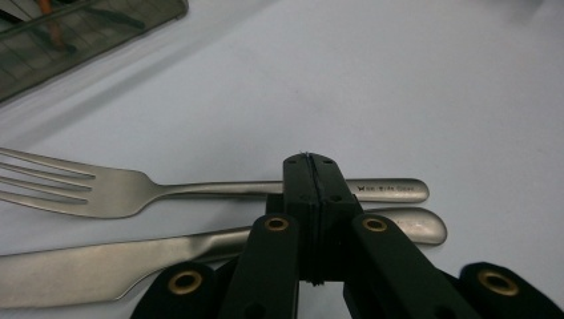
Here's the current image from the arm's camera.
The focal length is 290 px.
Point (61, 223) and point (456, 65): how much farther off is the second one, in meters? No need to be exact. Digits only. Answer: 0.09
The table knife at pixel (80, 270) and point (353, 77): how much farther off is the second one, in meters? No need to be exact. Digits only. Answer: 0.08
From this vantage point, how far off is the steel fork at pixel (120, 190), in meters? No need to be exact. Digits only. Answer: 0.13
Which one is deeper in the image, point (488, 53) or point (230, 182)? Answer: point (488, 53)
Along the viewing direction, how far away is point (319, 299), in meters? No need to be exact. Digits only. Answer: 0.11
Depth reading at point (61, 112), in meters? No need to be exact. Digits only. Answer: 0.15
